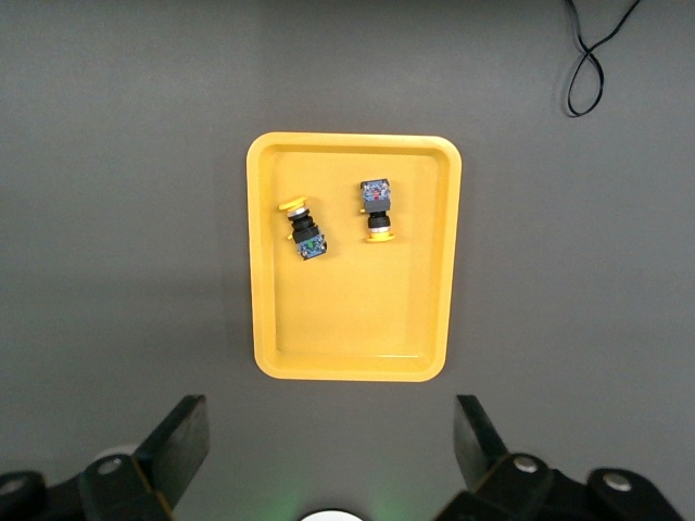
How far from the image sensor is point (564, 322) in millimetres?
596

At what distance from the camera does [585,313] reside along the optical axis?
59.2 centimetres

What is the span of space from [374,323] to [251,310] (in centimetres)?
17.6

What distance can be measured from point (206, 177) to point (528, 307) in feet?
1.562

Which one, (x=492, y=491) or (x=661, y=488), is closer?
(x=492, y=491)

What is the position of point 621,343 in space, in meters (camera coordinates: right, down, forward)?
(0.393, 0.118, 0.603)

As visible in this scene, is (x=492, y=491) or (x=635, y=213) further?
(x=635, y=213)

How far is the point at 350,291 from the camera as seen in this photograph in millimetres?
588

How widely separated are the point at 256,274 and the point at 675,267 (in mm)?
573

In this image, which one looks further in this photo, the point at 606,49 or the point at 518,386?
the point at 518,386

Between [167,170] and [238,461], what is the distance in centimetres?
45.6

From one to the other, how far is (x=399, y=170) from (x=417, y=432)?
396 mm

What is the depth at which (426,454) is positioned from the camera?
654mm

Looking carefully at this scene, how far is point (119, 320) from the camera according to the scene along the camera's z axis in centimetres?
60.6

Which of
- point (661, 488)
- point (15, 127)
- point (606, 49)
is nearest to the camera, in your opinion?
point (606, 49)

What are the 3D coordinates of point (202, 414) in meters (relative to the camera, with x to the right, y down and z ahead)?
(-0.052, 0.053, 0.146)

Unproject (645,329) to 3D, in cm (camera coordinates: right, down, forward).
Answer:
(42.3, 9.7, 59.7)

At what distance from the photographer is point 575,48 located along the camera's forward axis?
50.7cm

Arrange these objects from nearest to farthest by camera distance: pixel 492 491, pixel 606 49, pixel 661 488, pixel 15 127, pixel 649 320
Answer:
pixel 492 491
pixel 606 49
pixel 15 127
pixel 649 320
pixel 661 488

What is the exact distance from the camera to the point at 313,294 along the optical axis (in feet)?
1.934

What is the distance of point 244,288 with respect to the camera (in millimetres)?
591

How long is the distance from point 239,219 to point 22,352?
1.291 feet

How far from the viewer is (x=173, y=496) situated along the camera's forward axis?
0.400ft
